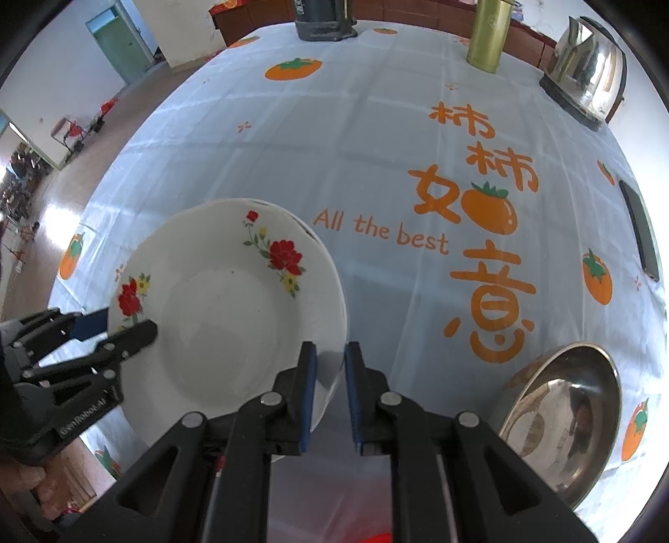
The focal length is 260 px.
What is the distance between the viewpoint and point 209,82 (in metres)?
0.336

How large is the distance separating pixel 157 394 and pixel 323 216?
0.186 m

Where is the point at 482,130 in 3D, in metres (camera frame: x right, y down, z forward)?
(0.170, -0.164, 0.225)

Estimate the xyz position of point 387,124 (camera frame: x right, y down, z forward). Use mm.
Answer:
(56, -155, 234)

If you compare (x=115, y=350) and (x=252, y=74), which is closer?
(x=115, y=350)

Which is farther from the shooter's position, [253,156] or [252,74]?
[252,74]

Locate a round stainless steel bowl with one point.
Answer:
(561, 418)

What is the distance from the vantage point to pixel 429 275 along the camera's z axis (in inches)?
6.85

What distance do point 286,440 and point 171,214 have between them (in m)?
0.249

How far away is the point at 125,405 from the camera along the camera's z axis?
0.115 metres

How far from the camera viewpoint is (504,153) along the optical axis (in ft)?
0.694

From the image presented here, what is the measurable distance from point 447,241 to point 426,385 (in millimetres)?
106

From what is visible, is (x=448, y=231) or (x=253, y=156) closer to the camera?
(x=448, y=231)

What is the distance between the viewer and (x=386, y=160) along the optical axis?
215 mm

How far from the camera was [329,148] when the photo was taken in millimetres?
227

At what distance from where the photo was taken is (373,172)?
0.211m

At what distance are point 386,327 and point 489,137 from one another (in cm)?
24.2

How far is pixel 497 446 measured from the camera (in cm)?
5.0
